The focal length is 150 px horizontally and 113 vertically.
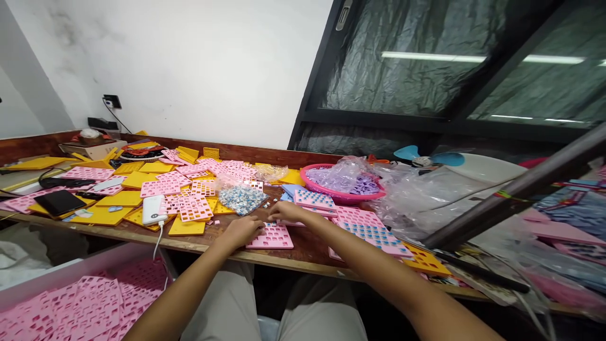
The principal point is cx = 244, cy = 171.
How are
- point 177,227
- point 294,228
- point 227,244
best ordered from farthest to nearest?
point 294,228
point 177,227
point 227,244

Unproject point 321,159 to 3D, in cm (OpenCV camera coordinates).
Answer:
(47.3, -9.6, 91.9)

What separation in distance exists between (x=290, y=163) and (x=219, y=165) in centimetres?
44.9

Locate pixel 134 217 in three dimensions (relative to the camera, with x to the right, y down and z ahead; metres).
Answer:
(-0.375, 0.210, 0.508)

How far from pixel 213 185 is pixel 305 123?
731 millimetres

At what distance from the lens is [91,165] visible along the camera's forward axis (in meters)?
0.68

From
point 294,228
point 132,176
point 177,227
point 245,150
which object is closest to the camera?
point 177,227

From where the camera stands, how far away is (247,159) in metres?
0.97

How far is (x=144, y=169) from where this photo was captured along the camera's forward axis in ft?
2.48

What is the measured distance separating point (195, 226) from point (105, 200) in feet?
1.21

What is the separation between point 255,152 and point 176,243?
68.2 cm

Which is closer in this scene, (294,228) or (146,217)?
(146,217)

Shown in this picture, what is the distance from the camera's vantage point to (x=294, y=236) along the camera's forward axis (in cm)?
49.2

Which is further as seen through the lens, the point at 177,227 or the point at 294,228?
the point at 294,228

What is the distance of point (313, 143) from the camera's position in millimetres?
1010

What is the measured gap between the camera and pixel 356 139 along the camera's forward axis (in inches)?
36.70

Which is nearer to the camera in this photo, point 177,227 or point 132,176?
point 177,227

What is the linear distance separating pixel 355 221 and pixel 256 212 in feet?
1.13

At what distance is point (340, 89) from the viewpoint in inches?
31.82

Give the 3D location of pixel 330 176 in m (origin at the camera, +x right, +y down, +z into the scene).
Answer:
(0.362, 0.030, 0.635)

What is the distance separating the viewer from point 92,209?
0.51 m

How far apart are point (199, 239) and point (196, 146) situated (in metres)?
0.74

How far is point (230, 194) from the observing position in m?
0.62
